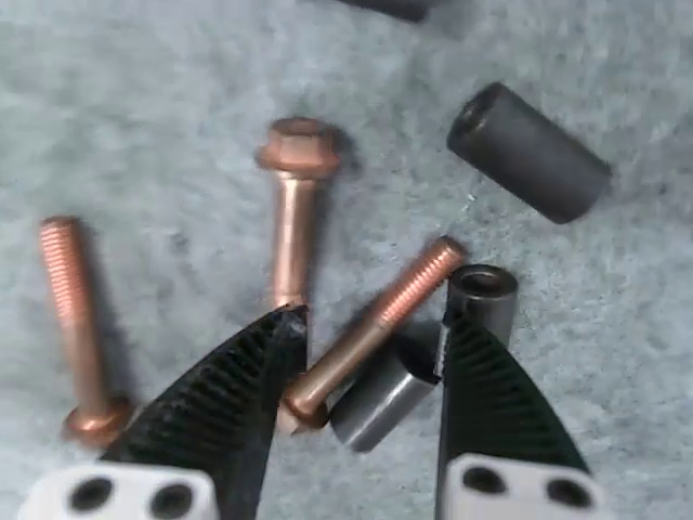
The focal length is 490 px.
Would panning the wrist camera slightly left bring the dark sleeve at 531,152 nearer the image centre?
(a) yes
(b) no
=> (b) no
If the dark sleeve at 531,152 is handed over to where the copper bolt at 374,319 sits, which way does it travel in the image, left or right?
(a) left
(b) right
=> (a) left
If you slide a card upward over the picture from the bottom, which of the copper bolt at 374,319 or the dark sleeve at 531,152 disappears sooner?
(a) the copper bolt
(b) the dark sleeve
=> (a) the copper bolt
